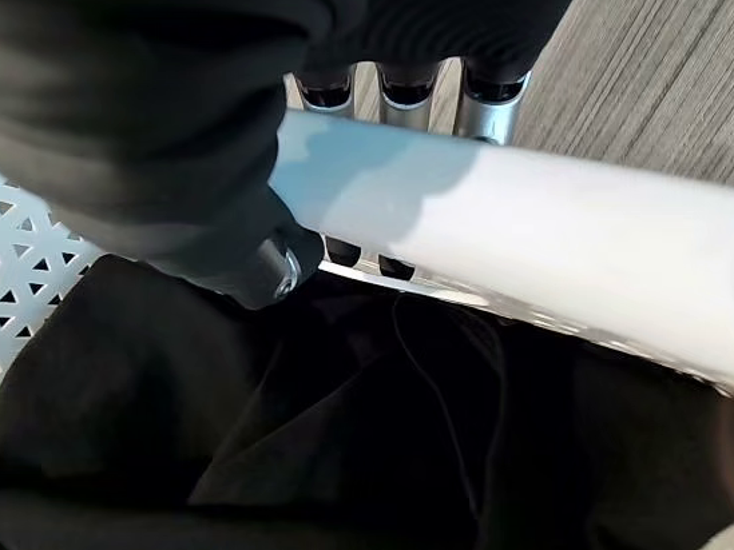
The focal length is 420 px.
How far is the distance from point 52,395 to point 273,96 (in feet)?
0.496

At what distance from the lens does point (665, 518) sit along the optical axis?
113 mm

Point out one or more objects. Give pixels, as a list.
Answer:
- black garment [290,462]

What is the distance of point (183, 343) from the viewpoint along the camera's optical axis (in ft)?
0.500

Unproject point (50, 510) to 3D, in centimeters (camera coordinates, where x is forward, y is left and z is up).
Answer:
(13.6, 10.3, -7.7)

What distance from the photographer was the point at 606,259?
7.2cm

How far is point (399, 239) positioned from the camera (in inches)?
3.45

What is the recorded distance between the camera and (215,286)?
0.289 feet

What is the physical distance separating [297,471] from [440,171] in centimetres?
9.9

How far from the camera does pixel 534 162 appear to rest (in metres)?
0.079

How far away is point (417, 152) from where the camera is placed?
84 millimetres

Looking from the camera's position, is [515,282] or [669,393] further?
[669,393]

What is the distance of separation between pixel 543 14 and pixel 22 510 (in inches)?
7.79

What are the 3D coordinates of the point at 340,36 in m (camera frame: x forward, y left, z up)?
(0.063, 0.004, 0.035)

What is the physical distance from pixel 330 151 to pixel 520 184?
38 mm

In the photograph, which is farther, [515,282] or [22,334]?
[22,334]

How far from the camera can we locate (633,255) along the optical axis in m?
0.070

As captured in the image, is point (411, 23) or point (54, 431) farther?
point (54, 431)
